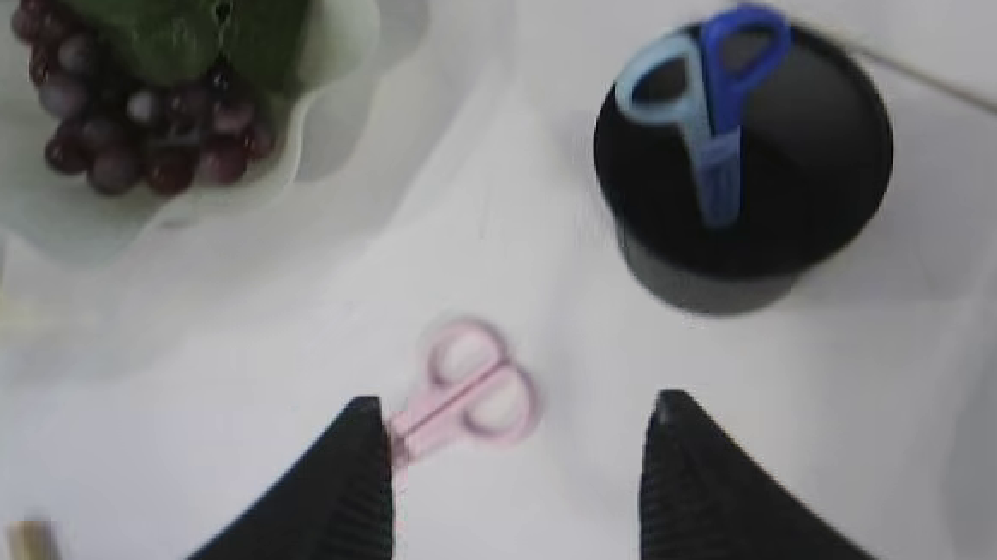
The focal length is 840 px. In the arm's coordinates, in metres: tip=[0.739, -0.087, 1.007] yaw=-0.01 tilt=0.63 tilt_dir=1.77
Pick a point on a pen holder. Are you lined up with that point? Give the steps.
Pen holder: pixel (816, 124)
Going straight down, the gripper lands at: (585, 407)
Offset right in the picture: about 0.079 m
Offset up in the picture: about 0.091 m
Picture right, in the arm's axes = (cos(yaw), sin(yaw)) = (cos(-0.01), sin(-0.01)) = (1.000, -0.010)
Picture up, in the arm's axes = (-sin(yaw), cos(yaw)) = (0.010, 1.000)
Move = offset right * picture right + offset up * picture up = 0.079 * (1.000, -0.010) + 0.091 * (0.010, 1.000) = (0.080, 0.090) m
Target = tip + move = (0.739, -0.087) + (0.080, 0.090) = (0.819, 0.003) m
Length of the move = sqrt(0.080^2 + 0.090^2) = 0.120 m
Lined up (within 0.02 m)? 0.120 >= 0.02, so no
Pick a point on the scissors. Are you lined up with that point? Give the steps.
Scissors: pixel (706, 112)
Going straight down, the gripper lands at: (585, 407)
Offset right in the picture: about 0.043 m
Offset up in the picture: about 0.089 m
Picture right, in the arm's axes = (cos(yaw), sin(yaw)) = (cos(-0.01), sin(-0.01)) = (1.000, -0.010)
Picture up, in the arm's axes = (-sin(yaw), cos(yaw)) = (0.010, 1.000)
Move = offset right * picture right + offset up * picture up = 0.043 * (1.000, -0.010) + 0.089 * (0.010, 1.000) = (0.044, 0.089) m
Target = tip + move = (0.739, -0.087) + (0.044, 0.089) = (0.783, 0.002) m
Length of the move = sqrt(0.044^2 + 0.089^2) = 0.099 m
Lined up (within 0.02 m)? 0.099 >= 0.02, so no
